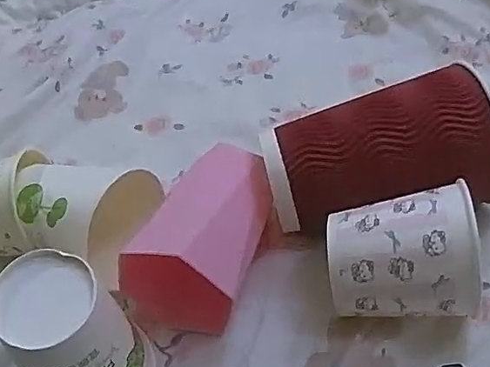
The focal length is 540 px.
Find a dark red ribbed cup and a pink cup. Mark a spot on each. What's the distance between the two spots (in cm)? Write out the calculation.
Dark red ribbed cup: pixel (388, 150), depth ≈ 26.2 cm
Pink cup: pixel (201, 236), depth ≈ 25.7 cm
Gap in the image plane ≈ 10.6 cm
Depth gap = 26.2 − 25.7 = 0.5 cm
Distance = √(gap in the image plane² + depth gap²) = √(10.6² + 0.5²) = 10.6 cm
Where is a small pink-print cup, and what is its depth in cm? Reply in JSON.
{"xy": [401, 258], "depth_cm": 23.1}
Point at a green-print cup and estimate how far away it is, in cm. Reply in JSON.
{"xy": [70, 206], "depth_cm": 27.9}
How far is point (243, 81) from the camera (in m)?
0.412
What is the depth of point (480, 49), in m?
0.368
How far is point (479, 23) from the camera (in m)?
0.384
